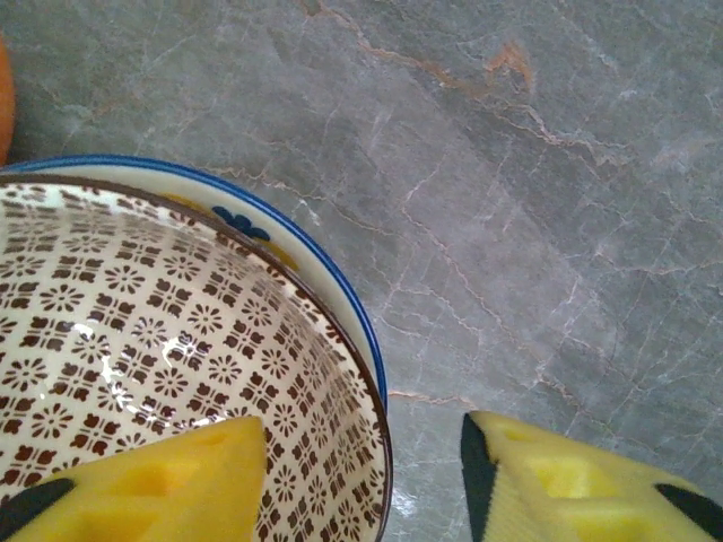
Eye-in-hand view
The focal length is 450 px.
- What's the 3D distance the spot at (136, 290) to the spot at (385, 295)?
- about 8.8 centimetres
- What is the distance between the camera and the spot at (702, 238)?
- about 17.9 centimetres
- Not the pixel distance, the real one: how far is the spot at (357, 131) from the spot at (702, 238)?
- about 14.7 centimetres
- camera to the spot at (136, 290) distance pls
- about 12.2 centimetres
